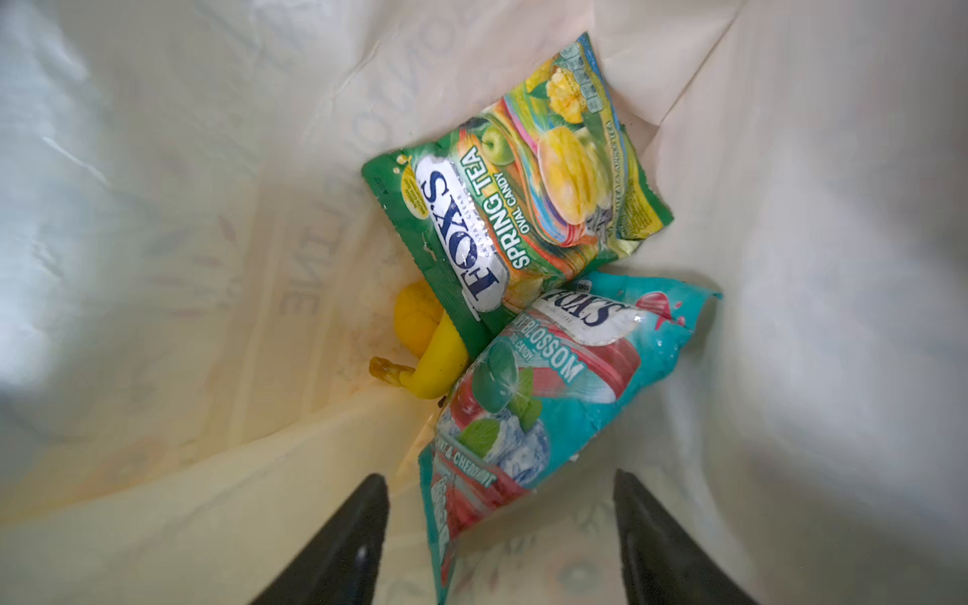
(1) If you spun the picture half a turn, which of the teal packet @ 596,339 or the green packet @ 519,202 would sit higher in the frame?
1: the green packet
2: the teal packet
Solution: 2
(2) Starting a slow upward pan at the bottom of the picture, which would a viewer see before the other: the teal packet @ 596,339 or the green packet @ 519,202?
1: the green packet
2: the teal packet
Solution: 2
